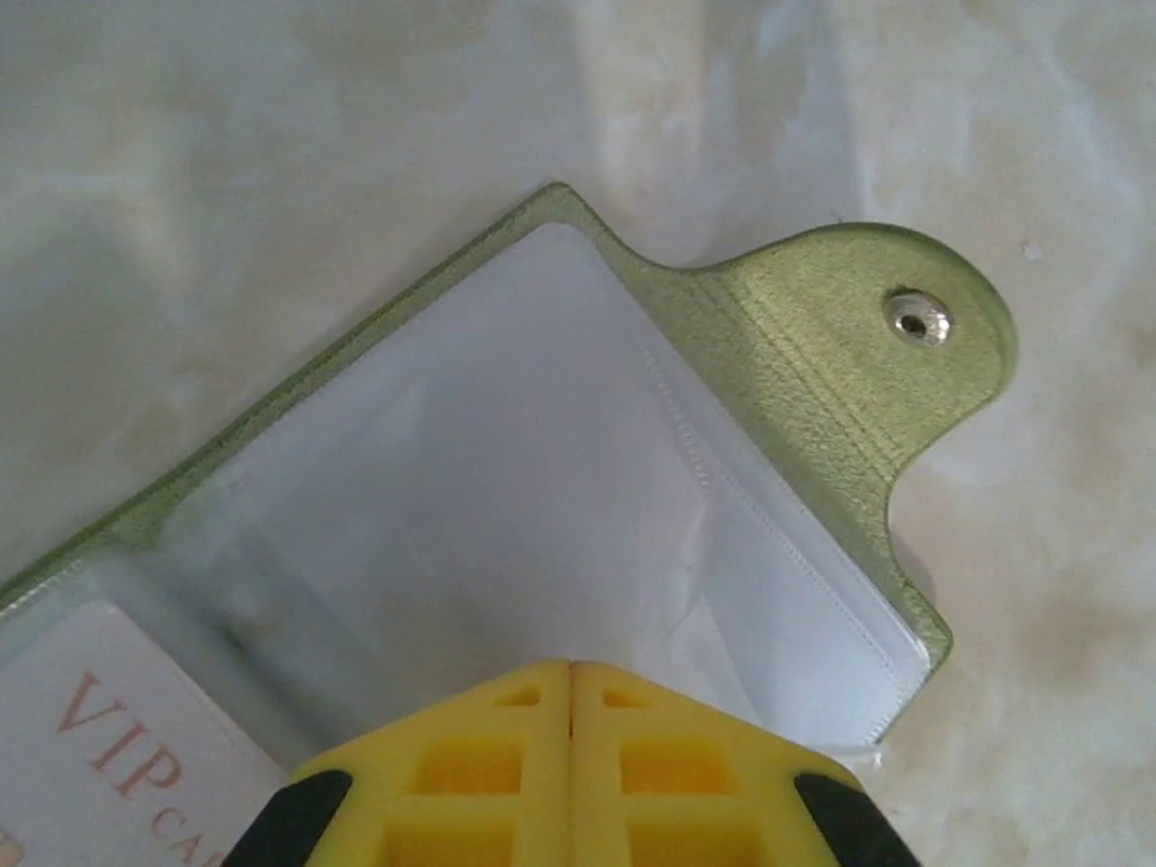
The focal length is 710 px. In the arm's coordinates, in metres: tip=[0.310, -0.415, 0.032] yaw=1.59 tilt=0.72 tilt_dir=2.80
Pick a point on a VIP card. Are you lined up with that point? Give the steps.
VIP card: pixel (109, 759)
Going straight down, the gripper lands at: (545, 685)
Error right in the picture ≈ -0.055 m
Error up in the picture ≈ -0.006 m
Picture right, in the arm's axes = (cos(yaw), sin(yaw)) = (cos(1.59), sin(1.59)) = (-0.019, 1.000)
Picture up, in the arm's axes = (-sin(yaw), cos(yaw)) = (-1.000, -0.019)
Move = error right × picture right + error up × picture up = -0.055 × (-0.019, 1.000) + (-0.006) × (-1.000, -0.019) = (0.007, -0.055) m
New position = tip + move = (0.310, -0.415) + (0.007, -0.055) = (0.317, -0.470) m
Distance to move = √(0.007² + (-0.055)²) = 0.055 m
Lined up (within 0.02 m)? 0.055 ≥ 0.02, so no
